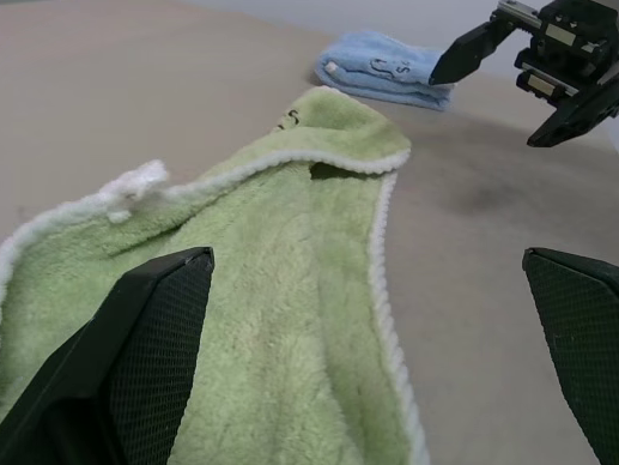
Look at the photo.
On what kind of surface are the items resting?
A plain, flat tan or greyish surface
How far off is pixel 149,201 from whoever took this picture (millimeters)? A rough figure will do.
About 208 mm.
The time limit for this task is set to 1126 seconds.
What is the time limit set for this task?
1126 seconds
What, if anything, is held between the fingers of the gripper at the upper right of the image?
The gripper at the upper right is not holding anything.
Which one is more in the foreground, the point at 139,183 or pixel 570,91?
The point at 139,183 is closest.
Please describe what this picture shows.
The picture shows a partly spread green towel with white edging in the foreground, a folded blue towel behind it, and black robotic gripper parts at the left, right and upper right.
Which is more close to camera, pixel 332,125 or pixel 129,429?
Pixel 129,429, I think.
